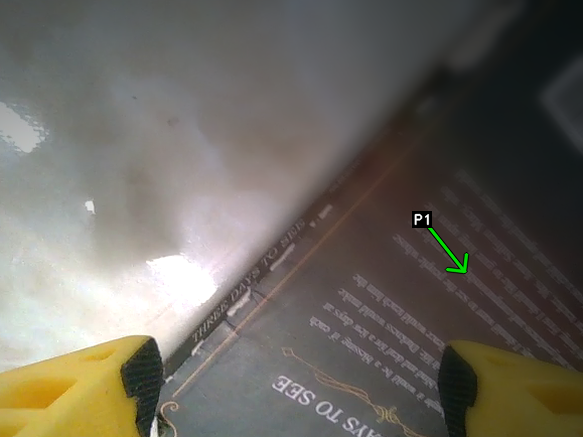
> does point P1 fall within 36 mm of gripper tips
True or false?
false
